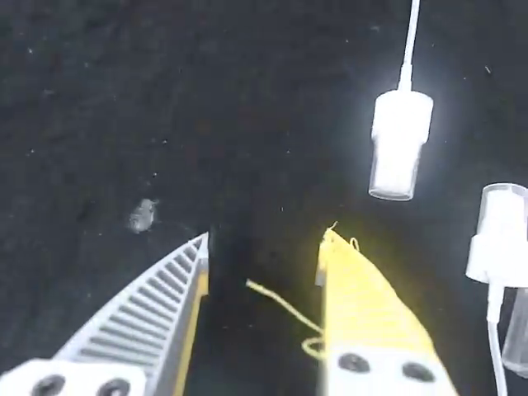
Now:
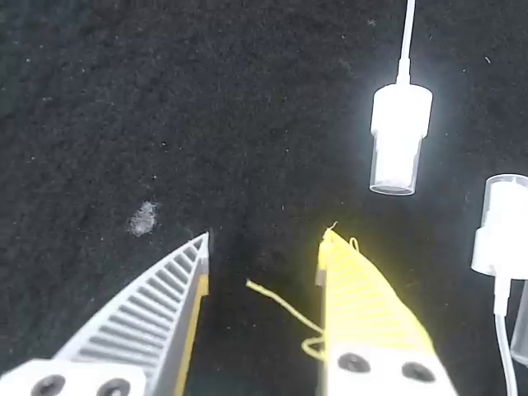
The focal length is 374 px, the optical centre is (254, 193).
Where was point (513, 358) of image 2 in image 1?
[504, 365]
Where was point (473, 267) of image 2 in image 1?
[467, 274]
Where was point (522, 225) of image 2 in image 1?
[518, 233]
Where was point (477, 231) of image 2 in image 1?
[472, 238]
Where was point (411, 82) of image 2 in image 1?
[412, 89]
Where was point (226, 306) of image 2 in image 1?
[224, 306]
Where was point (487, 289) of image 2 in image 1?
[481, 296]
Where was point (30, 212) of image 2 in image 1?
[29, 205]
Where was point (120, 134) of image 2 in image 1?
[122, 129]
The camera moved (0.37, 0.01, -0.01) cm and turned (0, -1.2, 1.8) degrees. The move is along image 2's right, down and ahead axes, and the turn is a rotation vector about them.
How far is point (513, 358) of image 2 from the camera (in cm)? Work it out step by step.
In image 1: (504, 365)
Lens distortion: small
Corrected for the turn = (504, 365) rotated by (0, 1.2, -1.8) degrees = (521, 359)
Disparity in x = 521 - 513 = 8 px, too small to triangulate
Estimated depth: about 16.3 cm
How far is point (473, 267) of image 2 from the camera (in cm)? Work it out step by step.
In image 1: (467, 274)
Lens distortion: small
Corrected for the turn = (467, 274) rotated by (0, 1.2, -1.8) degrees = (480, 268)
Disparity in x = 480 - 473 = 7 px, too small to triangulate
Estimated depth: about 16.4 cm
